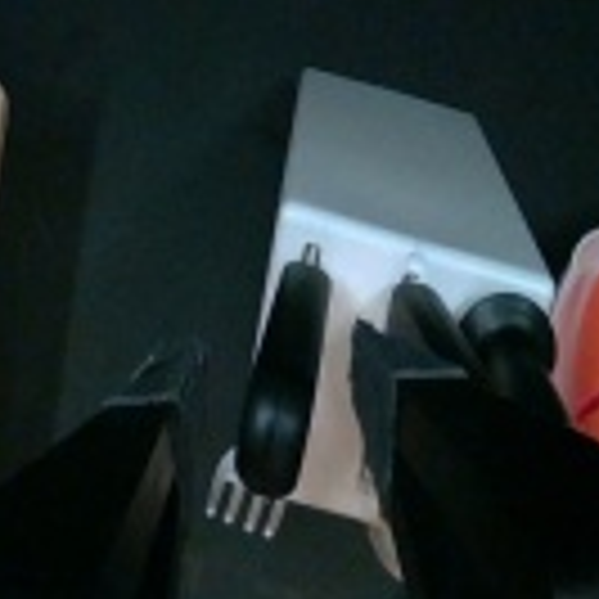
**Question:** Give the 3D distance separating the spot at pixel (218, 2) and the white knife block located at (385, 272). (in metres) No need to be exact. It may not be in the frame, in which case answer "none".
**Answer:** about 0.17 m

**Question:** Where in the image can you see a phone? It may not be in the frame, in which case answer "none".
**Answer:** none

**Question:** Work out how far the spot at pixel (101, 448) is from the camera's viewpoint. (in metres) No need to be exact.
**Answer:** about 0.10 m

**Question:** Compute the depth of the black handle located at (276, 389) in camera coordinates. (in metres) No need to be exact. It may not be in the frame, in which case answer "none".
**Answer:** about 0.12 m

